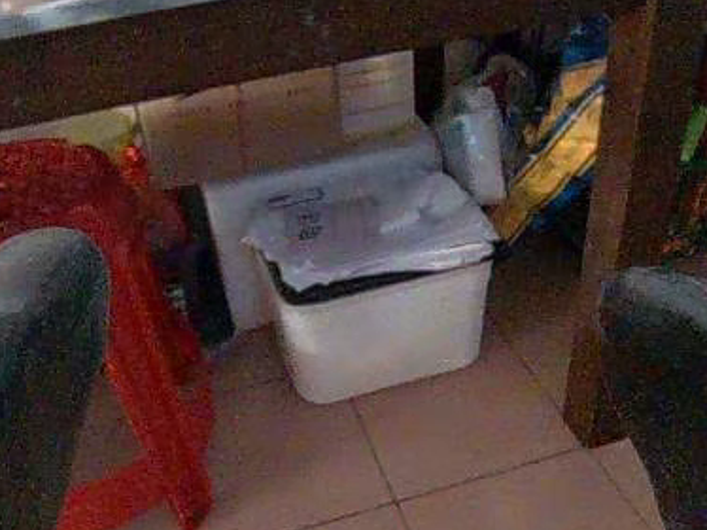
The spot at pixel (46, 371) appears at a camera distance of 7.6 centimetres.
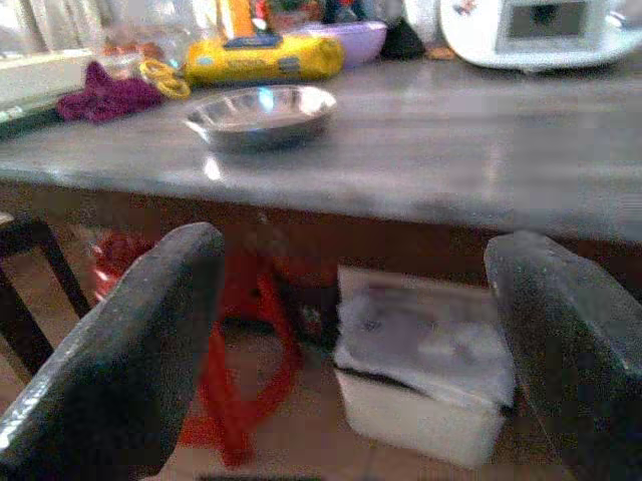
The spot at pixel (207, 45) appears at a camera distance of 64.6 centimetres.
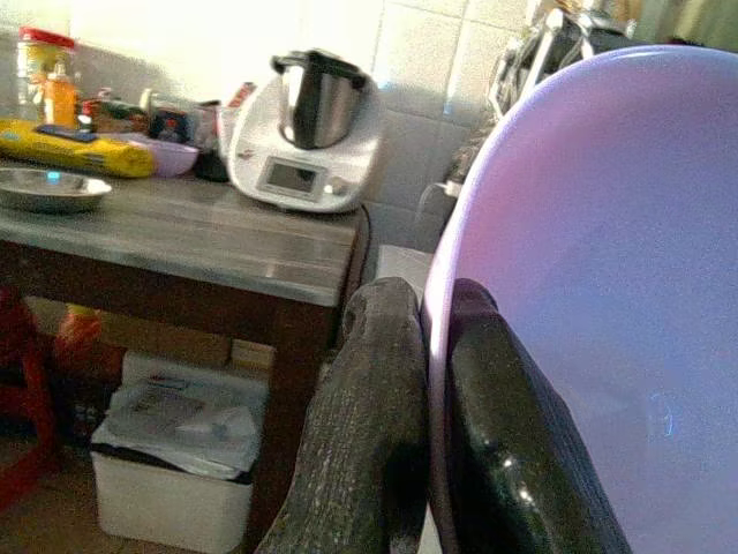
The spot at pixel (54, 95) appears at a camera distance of 92.5 centimetres.
